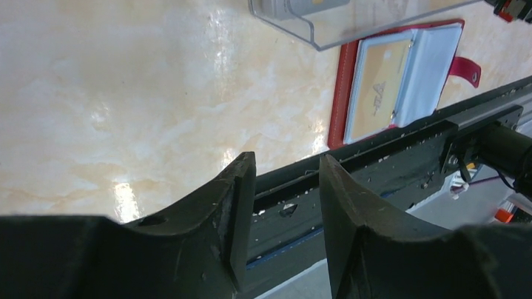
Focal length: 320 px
Does the red cover at <463, 69> come before or after the image centre in a left-to-right scan?
Answer: after
As a diptych made by cutting this image in two, which panel shows the gold card at <387, 55>, right or left?
Answer: right
